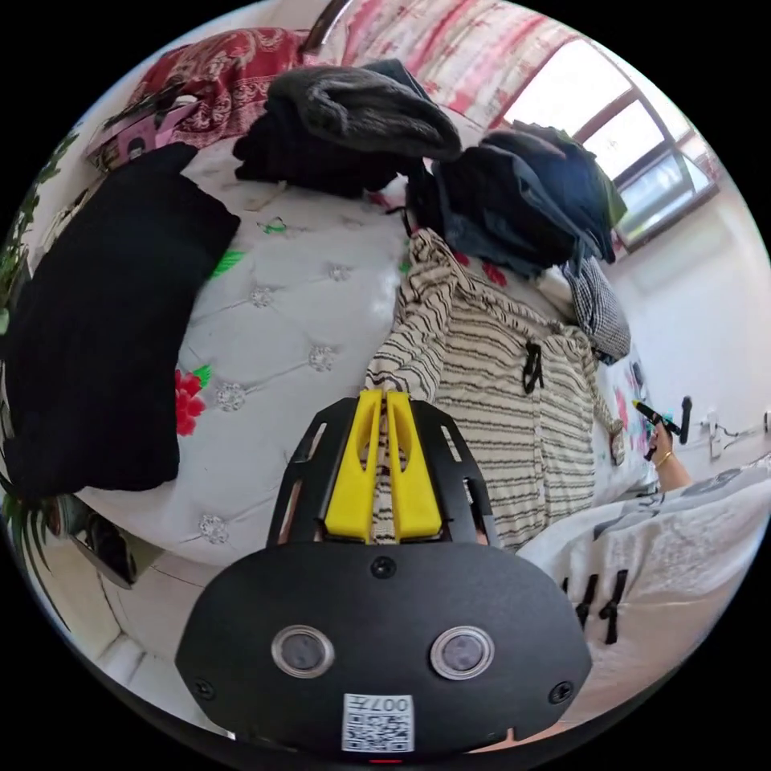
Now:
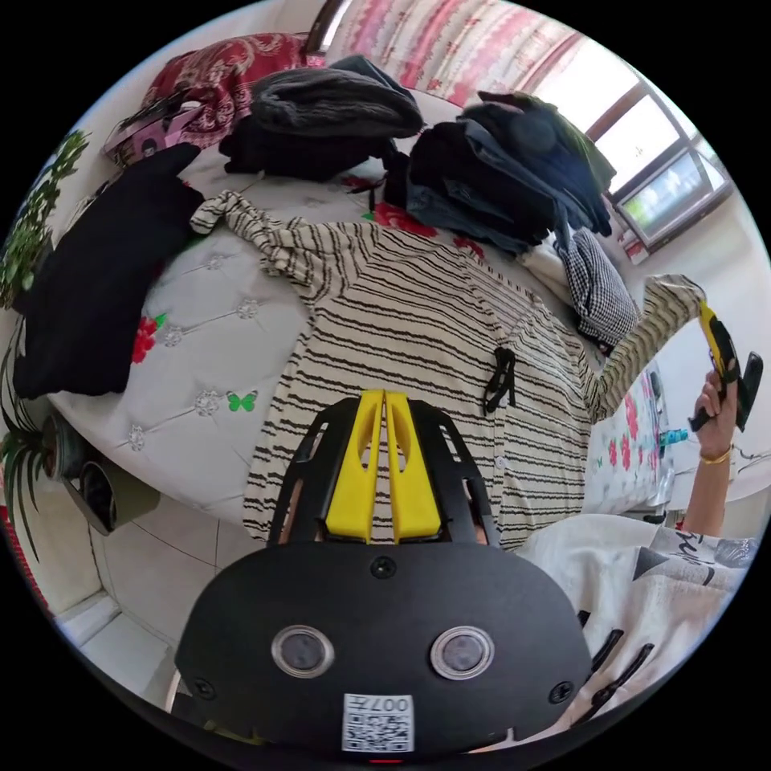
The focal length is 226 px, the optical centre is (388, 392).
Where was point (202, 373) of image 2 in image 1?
[288, 440]
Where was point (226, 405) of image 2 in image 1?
hidden
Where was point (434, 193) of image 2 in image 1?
[470, 222]
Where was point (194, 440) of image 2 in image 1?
hidden
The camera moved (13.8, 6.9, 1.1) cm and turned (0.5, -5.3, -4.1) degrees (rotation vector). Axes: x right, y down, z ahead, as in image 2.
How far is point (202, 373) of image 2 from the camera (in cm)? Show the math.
Match in image 1: (288, 440)
Lens distortion: too large to triangulate
Depth by eye ≈ 21.9 cm
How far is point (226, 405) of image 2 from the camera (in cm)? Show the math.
Match in image 1: hidden, so can't triangulate
Depth by eye ≈ 21.9 cm
